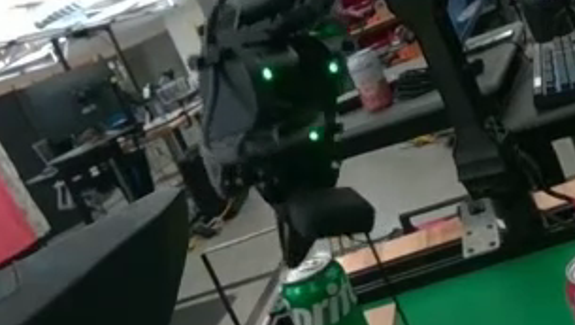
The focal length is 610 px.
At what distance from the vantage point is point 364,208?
487mm

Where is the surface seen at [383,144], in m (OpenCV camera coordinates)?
(0.192, -0.037, 1.202)

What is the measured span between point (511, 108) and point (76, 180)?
4.084 metres

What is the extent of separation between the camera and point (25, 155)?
5.603m

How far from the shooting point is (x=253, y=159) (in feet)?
1.589

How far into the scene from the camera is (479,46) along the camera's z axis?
55.86 inches

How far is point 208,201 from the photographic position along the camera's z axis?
4.803 metres

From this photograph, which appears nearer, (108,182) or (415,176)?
(415,176)

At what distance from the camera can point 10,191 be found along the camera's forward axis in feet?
18.727

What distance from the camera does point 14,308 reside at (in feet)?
0.223

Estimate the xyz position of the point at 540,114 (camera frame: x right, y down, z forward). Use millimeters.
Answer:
(444, -84, 1032)

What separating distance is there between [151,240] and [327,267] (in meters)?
0.522

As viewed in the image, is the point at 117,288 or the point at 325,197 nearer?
the point at 117,288

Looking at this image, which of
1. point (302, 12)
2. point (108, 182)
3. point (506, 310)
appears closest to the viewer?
point (302, 12)

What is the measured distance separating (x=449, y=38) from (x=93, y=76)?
4163 mm

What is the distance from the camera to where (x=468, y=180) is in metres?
0.763

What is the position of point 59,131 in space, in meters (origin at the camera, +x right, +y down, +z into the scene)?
(-1.585, -0.229, 4.433)

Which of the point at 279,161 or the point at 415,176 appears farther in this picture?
the point at 415,176

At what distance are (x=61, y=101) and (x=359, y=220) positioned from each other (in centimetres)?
427.9

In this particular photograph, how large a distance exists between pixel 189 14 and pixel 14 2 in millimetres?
1387

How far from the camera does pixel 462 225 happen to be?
888 millimetres

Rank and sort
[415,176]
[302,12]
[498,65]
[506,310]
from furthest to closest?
[415,176], [498,65], [506,310], [302,12]

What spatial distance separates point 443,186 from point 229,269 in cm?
139.9
